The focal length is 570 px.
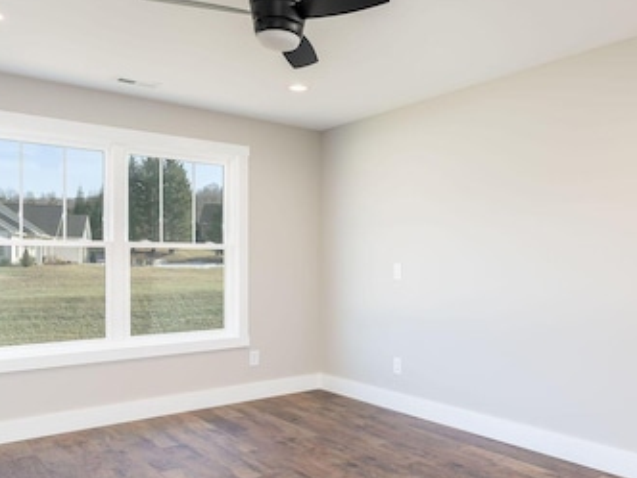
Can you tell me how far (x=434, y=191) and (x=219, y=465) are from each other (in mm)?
2496

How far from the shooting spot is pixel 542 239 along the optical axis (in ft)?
11.9

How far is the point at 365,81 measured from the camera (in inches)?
159

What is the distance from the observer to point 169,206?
16.1 feet

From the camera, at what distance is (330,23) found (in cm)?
307

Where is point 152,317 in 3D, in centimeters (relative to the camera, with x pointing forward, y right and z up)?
(480, -135, -66)

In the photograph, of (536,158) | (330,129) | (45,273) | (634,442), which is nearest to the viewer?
(634,442)

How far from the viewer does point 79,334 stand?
4.46 meters

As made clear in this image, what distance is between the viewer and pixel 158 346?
15.2ft

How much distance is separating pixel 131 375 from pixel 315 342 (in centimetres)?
173

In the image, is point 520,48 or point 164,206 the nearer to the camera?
point 520,48

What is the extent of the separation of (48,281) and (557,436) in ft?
12.2

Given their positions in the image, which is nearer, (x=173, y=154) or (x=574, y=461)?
(x=574, y=461)

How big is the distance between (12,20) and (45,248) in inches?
66.6

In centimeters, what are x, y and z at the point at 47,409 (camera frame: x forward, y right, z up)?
(413, -191, -122)

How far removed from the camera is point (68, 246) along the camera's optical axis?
4424mm

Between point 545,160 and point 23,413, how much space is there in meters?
3.91

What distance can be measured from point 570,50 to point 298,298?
3.12 meters

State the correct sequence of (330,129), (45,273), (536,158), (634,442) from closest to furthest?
(634,442) < (536,158) < (45,273) < (330,129)

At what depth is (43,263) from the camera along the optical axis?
170 inches

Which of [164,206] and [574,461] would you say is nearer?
[574,461]

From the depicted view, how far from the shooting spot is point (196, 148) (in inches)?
194

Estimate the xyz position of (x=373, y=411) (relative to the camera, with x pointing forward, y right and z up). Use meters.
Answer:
(4.58, 0.46, -1.43)
